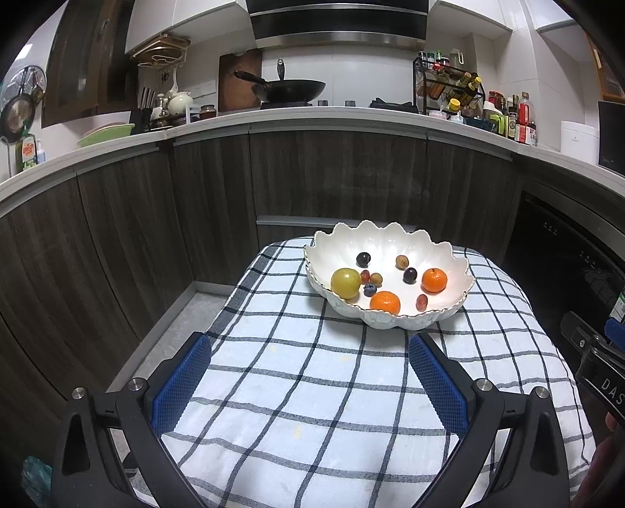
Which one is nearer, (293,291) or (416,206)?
(293,291)

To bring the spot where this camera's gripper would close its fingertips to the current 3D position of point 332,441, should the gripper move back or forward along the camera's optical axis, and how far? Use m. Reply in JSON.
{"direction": "forward", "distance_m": 0.058}

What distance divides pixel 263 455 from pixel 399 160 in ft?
2.608

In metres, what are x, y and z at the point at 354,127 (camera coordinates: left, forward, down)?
(-0.139, 0.648, -0.434)

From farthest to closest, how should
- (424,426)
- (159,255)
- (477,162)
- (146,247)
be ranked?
(159,255), (146,247), (477,162), (424,426)

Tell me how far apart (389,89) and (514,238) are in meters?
0.945

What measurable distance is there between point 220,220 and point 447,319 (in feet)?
2.812

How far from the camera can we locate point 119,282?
626mm

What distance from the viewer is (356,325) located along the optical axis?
33.5 centimetres

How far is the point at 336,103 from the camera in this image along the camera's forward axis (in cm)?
105.5

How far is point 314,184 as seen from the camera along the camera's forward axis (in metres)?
0.771

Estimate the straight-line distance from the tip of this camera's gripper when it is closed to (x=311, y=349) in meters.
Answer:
0.181

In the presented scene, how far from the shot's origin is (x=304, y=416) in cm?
21.5

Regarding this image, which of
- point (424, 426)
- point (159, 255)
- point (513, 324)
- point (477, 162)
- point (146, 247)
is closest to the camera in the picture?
point (424, 426)

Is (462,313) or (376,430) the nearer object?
(376,430)

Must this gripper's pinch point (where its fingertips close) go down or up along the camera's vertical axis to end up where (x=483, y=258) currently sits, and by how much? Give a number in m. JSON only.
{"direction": "up", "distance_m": 0.057}

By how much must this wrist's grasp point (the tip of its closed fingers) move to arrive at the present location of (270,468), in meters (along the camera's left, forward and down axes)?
(0.036, 0.031, 0.152)

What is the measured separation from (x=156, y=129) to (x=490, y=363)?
1677 millimetres

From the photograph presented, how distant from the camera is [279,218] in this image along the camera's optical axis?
859 mm

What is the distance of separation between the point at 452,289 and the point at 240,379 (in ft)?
1.140

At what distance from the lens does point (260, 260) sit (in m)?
0.476

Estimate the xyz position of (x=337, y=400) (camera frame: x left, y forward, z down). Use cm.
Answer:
(-3.0, 23.1, 14.5)

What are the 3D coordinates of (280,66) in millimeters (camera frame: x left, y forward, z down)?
(103, 619, -703)

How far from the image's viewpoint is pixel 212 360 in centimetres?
27.3

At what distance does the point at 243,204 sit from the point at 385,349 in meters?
0.740

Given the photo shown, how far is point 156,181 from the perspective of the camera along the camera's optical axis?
0.752 meters
